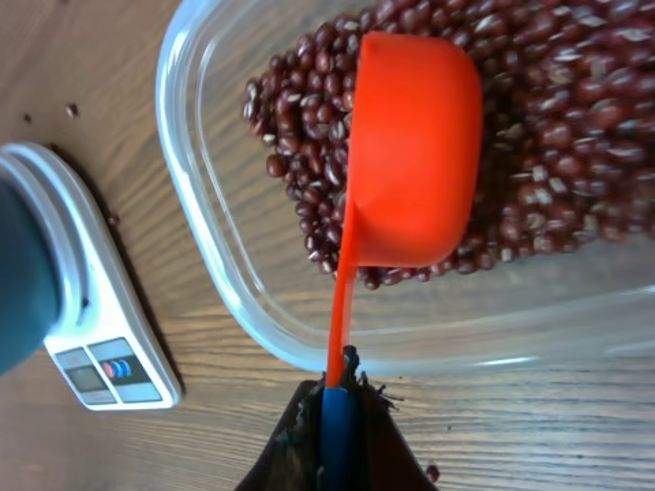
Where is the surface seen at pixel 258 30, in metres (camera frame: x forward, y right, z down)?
(0.202, -0.031, -0.098)

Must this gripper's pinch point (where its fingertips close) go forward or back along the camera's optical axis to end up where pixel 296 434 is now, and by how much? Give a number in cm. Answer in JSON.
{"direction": "back", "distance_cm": 2.6}

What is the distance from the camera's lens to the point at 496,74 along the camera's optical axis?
0.394ft

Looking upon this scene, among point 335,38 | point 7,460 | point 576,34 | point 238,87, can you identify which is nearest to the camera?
point 576,34

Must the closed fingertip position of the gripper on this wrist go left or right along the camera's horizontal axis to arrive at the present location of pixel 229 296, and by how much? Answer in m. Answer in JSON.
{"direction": "left", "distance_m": 0.036}

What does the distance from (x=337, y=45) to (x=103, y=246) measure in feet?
0.795

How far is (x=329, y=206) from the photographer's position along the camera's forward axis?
0.483 feet

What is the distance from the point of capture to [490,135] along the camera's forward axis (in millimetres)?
125

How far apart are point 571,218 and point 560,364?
76 mm

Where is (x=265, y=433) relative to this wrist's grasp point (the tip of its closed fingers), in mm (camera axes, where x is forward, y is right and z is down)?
(193, -44, 86)

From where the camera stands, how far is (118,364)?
0.338 m

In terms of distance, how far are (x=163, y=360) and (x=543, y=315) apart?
0.260m

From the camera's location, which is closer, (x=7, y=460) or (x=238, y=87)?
(x=238, y=87)

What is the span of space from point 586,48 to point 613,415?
5.13 inches

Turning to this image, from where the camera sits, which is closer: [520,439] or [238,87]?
[520,439]

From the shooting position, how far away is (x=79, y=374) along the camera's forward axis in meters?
0.387

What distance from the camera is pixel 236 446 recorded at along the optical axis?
12.28 inches

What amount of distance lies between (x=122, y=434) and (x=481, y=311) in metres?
0.382

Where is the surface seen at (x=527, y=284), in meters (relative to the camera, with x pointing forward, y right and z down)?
(0.162, 0.075, 0.015)

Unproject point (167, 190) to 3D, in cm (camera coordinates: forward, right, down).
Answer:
(27.5, -9.7, -3.4)

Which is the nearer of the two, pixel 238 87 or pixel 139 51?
pixel 238 87

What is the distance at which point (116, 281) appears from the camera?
0.311 metres

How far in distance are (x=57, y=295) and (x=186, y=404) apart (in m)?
0.118

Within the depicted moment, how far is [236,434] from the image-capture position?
12.09 inches

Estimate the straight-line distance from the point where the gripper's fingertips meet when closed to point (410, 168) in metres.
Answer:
0.053

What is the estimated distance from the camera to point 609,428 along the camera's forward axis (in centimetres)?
15.9

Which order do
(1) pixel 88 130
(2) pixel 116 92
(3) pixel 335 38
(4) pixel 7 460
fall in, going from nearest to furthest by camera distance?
(3) pixel 335 38, (2) pixel 116 92, (1) pixel 88 130, (4) pixel 7 460
